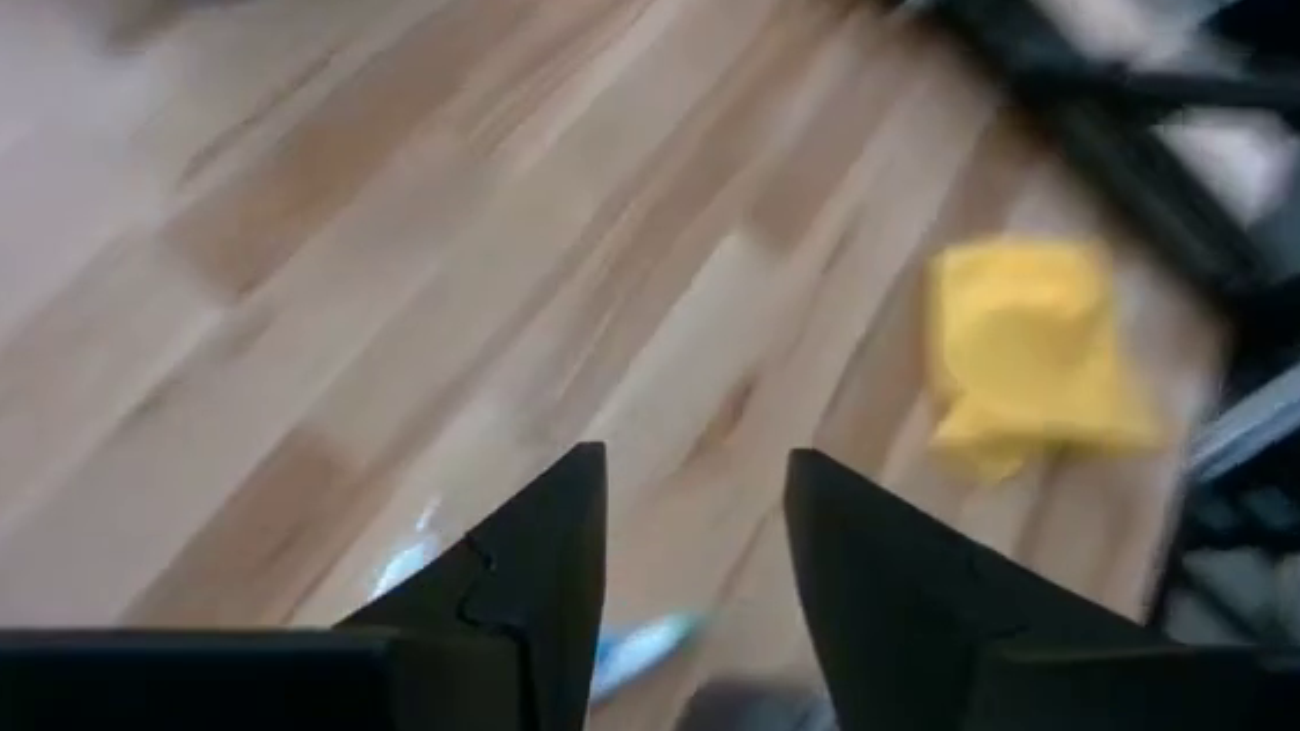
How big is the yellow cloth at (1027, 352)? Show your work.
Real span ≈ 11.4 cm
Opposite edges: (1003, 239), (1048, 447)
Span in pixels = √((1048 - 1003)² + (447 - 239)²) = 213 px
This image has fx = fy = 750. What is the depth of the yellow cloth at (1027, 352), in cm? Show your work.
Depth = focal length · real span / span in pixels = 750 · 11.4 / 213 = 40.1 cm
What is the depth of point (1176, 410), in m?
0.46
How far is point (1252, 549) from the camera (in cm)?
63.1
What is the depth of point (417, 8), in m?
0.33
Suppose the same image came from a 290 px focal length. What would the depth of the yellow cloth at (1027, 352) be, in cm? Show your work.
Depth = focal length · real span / span in pixels = 290 · 11.4 / 213 = 15.5 cm
